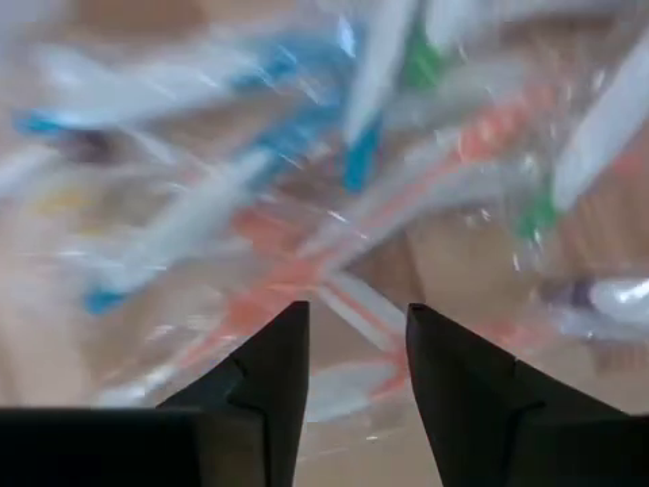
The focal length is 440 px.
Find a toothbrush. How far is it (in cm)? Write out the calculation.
Pixel: (373, 87)
Opposite edges: (351, 85), (391, 97)
Span in the image = √((391 - 351)² + (97 - 85)²) = 42 px
Real span ≈ 1.1 cm
Depth = focal length × real span / span in the image = 440 × 1.1 / 42 = 11.5 cm
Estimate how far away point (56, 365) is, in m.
0.174
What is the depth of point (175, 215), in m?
0.128
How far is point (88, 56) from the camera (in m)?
0.158
